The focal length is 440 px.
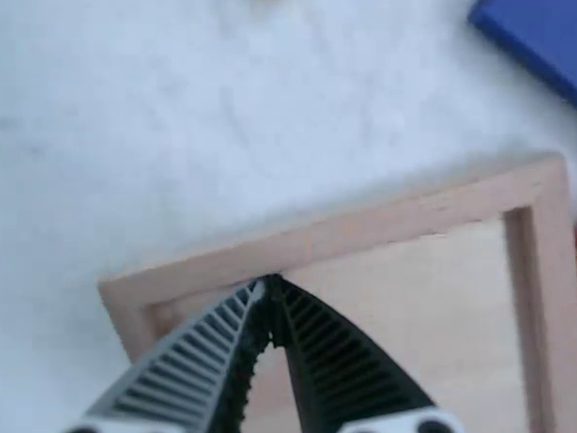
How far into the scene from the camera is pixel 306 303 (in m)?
0.11

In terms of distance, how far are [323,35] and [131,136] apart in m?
0.05

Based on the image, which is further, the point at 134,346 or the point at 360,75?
the point at 134,346

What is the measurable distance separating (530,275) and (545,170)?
0.03 metres

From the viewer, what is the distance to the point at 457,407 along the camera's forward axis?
140 millimetres

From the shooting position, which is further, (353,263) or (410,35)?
(353,263)

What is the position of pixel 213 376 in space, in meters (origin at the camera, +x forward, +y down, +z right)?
(0.092, 0.033, -0.015)

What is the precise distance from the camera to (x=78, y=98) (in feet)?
0.34

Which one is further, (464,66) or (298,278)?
(298,278)

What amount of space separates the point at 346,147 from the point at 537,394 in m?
0.10

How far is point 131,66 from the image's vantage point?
10.1 cm

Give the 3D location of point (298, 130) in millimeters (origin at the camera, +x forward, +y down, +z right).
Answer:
(104, -20, 2)

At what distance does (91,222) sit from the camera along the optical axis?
117 mm

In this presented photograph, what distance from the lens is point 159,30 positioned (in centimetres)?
9.7

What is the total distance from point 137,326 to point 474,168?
0.10m

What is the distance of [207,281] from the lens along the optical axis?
0.388ft

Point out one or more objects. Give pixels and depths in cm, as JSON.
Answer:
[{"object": "dark blue triangle", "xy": [558, 35], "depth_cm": 9.5}]

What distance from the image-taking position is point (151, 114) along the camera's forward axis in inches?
4.14
